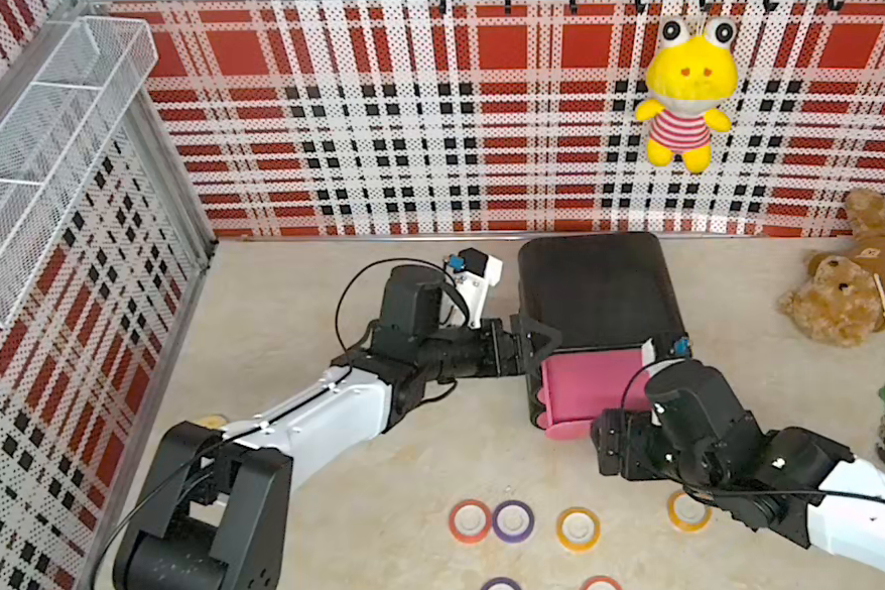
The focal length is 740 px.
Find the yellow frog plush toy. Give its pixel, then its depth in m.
(690, 81), 0.937 m
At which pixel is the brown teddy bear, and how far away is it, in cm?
(842, 299), 104.2 cm
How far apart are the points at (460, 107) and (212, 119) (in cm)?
37.1
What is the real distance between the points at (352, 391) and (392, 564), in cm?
34.6
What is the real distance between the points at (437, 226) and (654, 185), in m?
0.378
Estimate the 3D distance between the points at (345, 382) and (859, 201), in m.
0.905
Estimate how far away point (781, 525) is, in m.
0.570
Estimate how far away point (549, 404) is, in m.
0.857
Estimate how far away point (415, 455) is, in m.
0.992
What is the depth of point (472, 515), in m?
0.932
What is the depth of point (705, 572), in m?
0.893
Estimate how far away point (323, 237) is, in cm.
129.0
